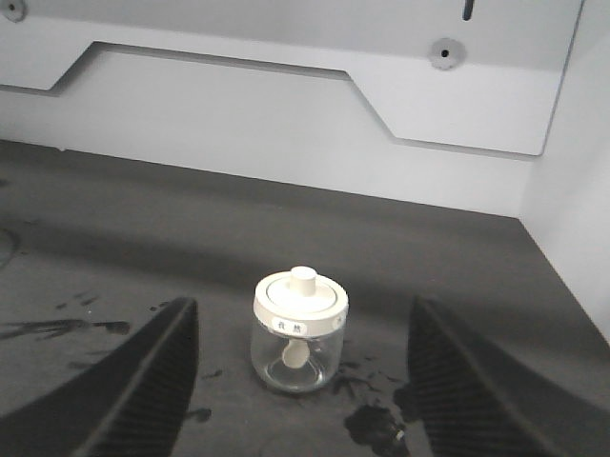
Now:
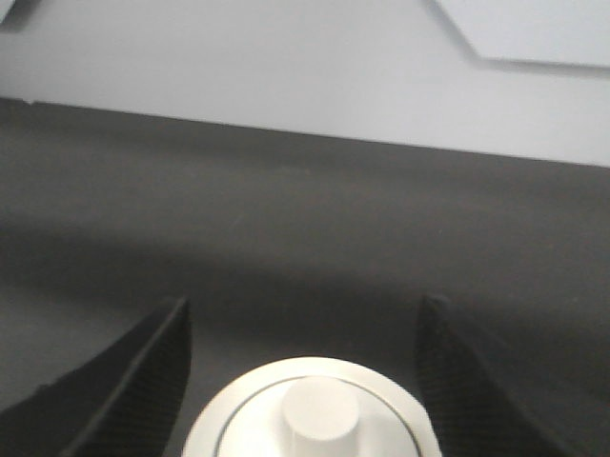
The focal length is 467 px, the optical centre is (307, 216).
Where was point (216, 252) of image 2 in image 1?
[227, 252]
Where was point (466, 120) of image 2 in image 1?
[387, 177]
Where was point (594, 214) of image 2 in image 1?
[459, 239]
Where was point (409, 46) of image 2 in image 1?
[349, 126]
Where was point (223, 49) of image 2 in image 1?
[219, 120]
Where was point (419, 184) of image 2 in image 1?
[353, 218]
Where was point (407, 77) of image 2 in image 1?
[348, 147]
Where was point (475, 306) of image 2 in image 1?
[377, 281]
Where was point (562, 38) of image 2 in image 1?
[444, 128]
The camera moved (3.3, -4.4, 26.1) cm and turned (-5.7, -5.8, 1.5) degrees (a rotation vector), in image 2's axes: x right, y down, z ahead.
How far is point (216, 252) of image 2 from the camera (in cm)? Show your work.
In image 1: (227, 252)
Lens distortion: small
With the camera's turn undone = (227, 252) rotated by (5.7, 5.8, -1.5) degrees = (276, 207)
Parallax in x = 276 - 216 = 60 px
Pixels from centre = 276 - 307 = -31 px
Depth = (focal length * move right - pixels from centre * move ahead) / parallax = (467 * 3.3 - (-31) * 26.1) / 60 = (1541.1 - (-809.1)) / 60 = 2350.2 / 60 = 39.2 cm
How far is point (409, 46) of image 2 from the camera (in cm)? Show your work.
In image 1: (349, 126)
Lens distortion: small
With the camera's turn undone = (349, 126) rotated by (5.7, 5.8, -1.5) degrees = (396, 73)
Parallax in y = 73 - 46 = 27 px
Pixels from centre = 73 - 216 = -143 px
Depth = (focal length * move down - pixels from centre * move ahead) / parallax = (467 * (-4.4) - (-143) * 26.1) / 27 = (-2054.8 - (-3732.3)) / 27 = 1677.5 / 27 = 62.1 cm
